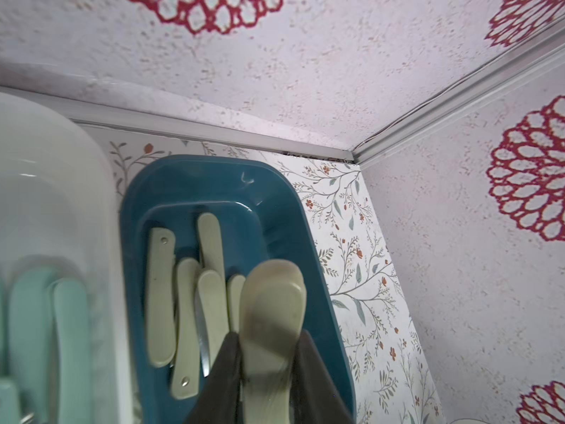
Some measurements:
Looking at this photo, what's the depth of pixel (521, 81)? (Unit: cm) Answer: Estimated at 38.7 centimetres.
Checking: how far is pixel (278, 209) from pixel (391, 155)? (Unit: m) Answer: Around 0.372 metres, point to point.
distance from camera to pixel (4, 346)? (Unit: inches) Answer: It's 4.8 inches away.
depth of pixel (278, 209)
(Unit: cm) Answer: Roughly 26.7 centimetres.
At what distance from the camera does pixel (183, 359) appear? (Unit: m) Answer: Maybe 0.170 metres.
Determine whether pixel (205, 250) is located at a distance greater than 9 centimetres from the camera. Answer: yep
